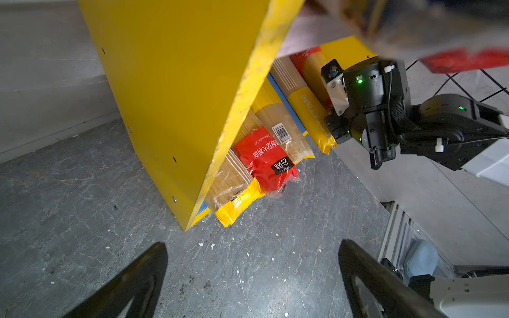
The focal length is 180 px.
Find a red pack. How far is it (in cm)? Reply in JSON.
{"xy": [262, 155], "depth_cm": 29.7}
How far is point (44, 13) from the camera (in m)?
0.246
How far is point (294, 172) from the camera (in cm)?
31.0
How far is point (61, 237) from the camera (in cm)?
30.0
